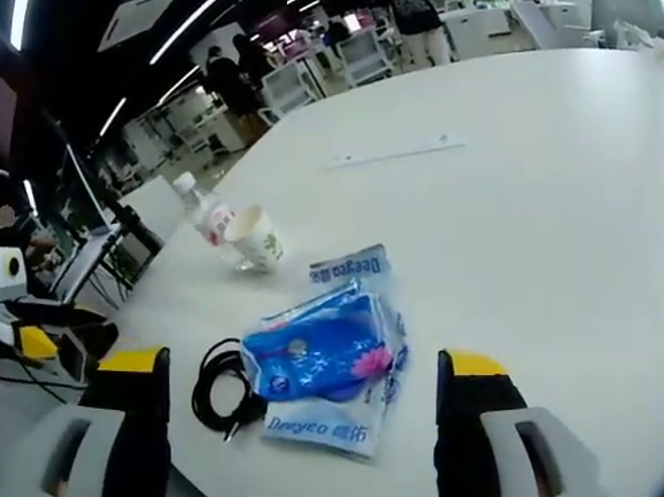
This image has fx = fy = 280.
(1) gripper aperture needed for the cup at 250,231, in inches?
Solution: 2.3 inches.
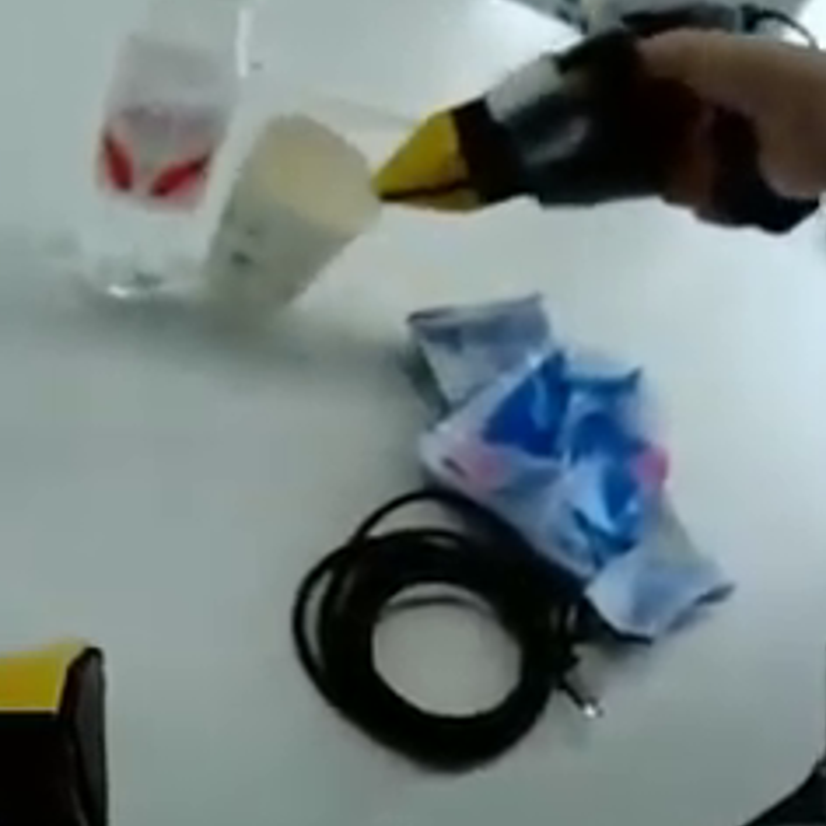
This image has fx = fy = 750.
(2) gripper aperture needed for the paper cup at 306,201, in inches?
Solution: 2.3 inches.
